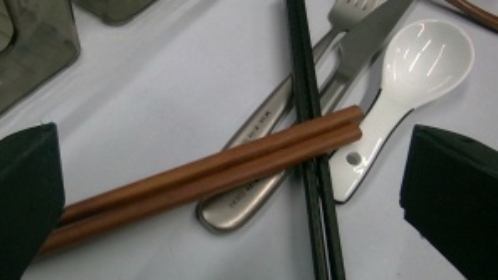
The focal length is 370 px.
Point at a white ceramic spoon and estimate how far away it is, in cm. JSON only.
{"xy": [428, 62], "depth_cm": 20.1}
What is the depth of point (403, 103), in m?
0.182
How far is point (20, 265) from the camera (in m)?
0.071
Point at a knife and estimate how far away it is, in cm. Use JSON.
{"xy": [227, 210], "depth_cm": 14.7}
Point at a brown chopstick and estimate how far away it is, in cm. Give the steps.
Position in the image: (227, 168)
Opposite edges: (193, 162), (205, 197)
Apparent size = √((205 - 193)² + (197 - 162)²) = 37 px
Actual size ≈ 1.4 cm
Depth = focal length × actual size / apparent size = 370 × 1.4 / 37 = 14.0 cm
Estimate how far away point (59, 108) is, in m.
0.177
